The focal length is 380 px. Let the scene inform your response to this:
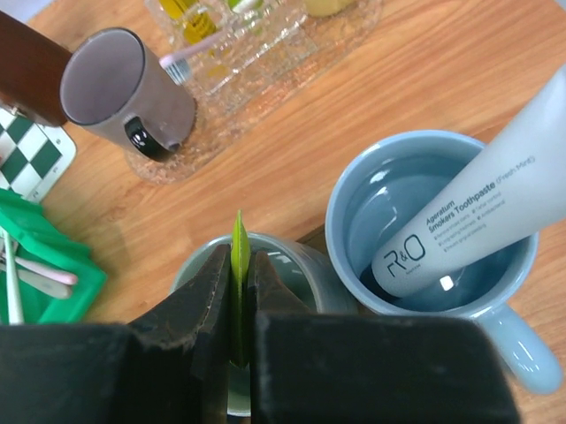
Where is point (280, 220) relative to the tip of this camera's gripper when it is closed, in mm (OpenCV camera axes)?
(14, -10, 171)

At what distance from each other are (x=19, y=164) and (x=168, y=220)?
232 mm

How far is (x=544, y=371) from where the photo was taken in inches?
6.31

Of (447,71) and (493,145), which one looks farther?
(447,71)

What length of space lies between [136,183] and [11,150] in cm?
20.6

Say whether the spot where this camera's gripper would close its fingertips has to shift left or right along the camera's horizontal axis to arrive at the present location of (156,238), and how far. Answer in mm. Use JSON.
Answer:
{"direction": "left", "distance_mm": 103}

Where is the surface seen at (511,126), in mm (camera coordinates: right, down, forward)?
(87, -33, 150)

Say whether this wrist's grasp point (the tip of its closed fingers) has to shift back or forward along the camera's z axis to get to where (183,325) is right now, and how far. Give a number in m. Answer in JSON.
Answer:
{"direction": "back", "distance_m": 0.075}

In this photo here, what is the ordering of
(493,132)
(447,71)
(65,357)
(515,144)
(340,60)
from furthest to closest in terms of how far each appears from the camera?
1. (340,60)
2. (447,71)
3. (493,132)
4. (515,144)
5. (65,357)

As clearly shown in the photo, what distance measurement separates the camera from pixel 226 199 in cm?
33.9

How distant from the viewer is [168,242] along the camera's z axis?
1.140ft

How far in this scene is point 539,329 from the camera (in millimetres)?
249

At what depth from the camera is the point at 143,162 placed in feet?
1.23

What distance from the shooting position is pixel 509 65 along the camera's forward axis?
0.29m

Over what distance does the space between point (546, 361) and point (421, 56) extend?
24.4 centimetres

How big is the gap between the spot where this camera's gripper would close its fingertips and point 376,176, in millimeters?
92

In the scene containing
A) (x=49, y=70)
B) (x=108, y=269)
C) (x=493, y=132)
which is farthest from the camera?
(x=49, y=70)

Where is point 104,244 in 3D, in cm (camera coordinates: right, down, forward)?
(-17.9, 3.2, 36.9)

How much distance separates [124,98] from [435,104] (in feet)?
0.93

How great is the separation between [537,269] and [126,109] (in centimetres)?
31.0

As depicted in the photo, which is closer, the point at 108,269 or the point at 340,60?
the point at 340,60

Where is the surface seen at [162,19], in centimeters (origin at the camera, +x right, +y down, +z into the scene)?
(-9.8, -15.5, 29.8)

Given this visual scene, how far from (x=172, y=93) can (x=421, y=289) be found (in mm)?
250

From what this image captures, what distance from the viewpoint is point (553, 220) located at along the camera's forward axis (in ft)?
0.47

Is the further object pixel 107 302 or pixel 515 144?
pixel 107 302

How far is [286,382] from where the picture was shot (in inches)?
1.24

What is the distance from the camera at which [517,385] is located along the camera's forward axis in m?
0.24
